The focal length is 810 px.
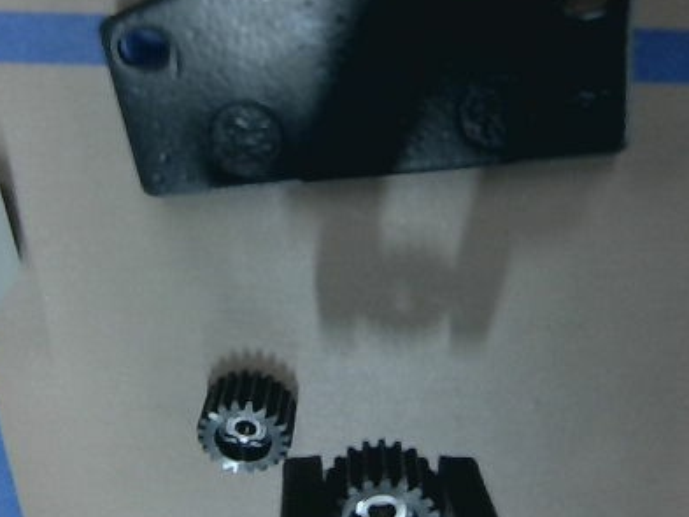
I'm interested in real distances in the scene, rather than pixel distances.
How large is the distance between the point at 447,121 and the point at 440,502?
6.9 centimetres

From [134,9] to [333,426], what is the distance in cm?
10.7

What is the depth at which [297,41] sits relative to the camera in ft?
0.452

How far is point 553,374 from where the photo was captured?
18.4 cm

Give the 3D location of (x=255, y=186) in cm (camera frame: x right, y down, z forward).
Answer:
(-1.8, -1.4, 16.2)

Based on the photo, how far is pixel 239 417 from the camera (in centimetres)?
18.5

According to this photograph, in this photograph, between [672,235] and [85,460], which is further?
[85,460]

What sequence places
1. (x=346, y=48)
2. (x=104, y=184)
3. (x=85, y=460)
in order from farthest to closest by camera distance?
(x=85, y=460) → (x=104, y=184) → (x=346, y=48)

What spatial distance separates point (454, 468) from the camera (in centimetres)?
15.4

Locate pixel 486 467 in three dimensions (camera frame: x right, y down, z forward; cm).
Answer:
(3.4, 5.0, 20.1)

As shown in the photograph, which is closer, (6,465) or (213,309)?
(213,309)

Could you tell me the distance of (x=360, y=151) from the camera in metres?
0.148

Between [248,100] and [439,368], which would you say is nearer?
[248,100]

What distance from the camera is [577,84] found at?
140 millimetres

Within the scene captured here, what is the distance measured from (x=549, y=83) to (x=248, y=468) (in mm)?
112

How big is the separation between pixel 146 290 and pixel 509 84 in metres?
0.089

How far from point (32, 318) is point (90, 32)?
0.070m

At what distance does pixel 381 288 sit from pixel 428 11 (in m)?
0.062

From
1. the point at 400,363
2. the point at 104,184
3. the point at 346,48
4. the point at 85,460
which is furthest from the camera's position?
the point at 85,460

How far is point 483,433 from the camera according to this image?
195mm

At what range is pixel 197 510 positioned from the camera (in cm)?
21.4

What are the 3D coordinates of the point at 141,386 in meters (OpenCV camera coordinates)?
(-0.048, 0.030, 0.192)

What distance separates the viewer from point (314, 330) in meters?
0.181
